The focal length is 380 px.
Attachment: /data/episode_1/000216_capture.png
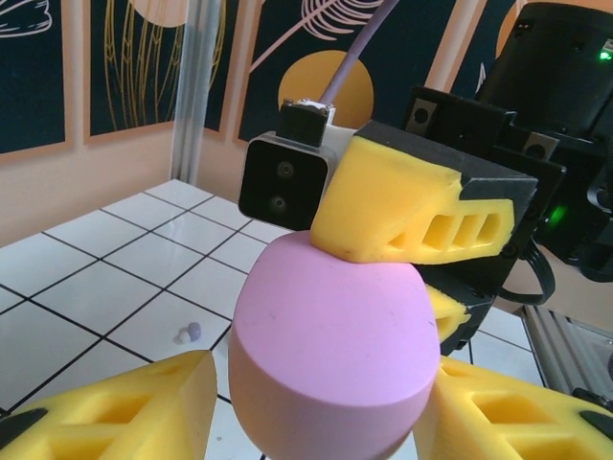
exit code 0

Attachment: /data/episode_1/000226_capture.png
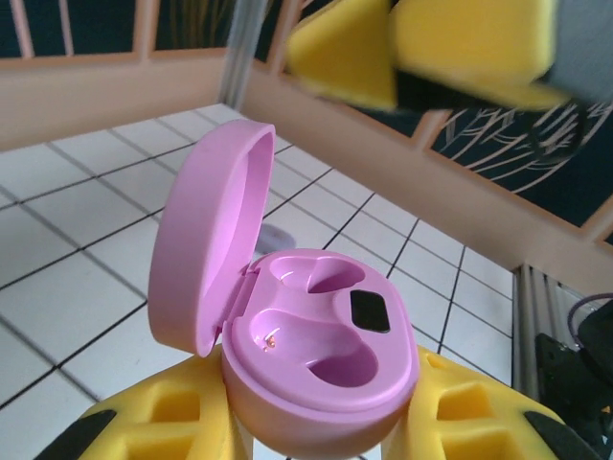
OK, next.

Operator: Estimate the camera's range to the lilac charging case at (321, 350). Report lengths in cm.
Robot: 7.8
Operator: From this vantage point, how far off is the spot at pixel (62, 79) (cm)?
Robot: 51.5
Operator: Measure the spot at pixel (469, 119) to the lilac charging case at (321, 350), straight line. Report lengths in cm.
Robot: 72.4
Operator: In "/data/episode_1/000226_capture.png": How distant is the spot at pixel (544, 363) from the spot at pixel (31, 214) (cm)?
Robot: 67.6
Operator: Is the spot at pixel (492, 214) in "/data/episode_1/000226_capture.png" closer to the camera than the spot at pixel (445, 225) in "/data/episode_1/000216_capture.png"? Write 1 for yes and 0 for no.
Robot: 0
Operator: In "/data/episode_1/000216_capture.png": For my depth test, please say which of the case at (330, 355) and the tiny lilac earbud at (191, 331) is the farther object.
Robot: tiny lilac earbud
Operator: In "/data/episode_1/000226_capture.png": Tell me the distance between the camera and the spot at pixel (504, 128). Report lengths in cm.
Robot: 67.7
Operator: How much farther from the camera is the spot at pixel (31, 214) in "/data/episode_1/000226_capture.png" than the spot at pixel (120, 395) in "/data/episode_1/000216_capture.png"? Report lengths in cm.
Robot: 35.8
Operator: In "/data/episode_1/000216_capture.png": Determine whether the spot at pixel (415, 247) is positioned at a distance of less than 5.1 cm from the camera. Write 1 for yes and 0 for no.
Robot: 0
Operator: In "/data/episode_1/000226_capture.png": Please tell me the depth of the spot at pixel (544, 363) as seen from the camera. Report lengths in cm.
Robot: 51.8
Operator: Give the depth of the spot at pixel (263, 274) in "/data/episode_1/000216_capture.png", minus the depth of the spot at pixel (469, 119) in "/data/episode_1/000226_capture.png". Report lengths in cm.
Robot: -61.3
